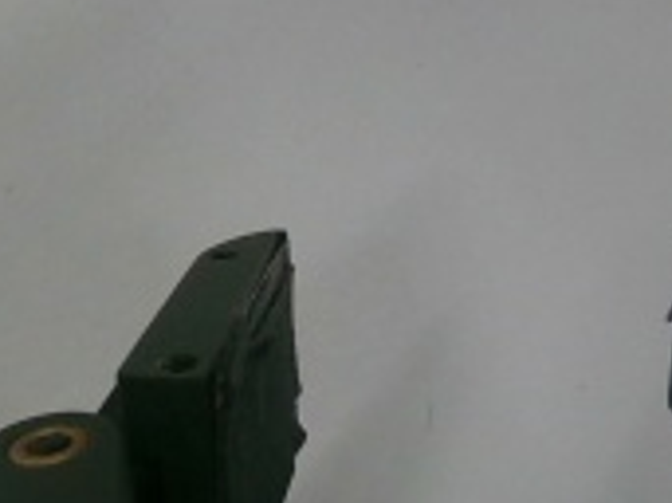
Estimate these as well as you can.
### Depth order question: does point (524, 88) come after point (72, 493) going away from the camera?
Yes.

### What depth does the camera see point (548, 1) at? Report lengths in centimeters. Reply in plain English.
Looks like 19.9 cm.

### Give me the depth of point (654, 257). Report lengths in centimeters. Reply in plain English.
Somewhere near 17.6 cm.

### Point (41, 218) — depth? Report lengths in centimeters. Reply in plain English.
Estimated at 17.0 cm.

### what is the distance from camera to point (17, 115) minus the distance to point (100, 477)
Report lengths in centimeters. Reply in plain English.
About 10.3 cm further away.

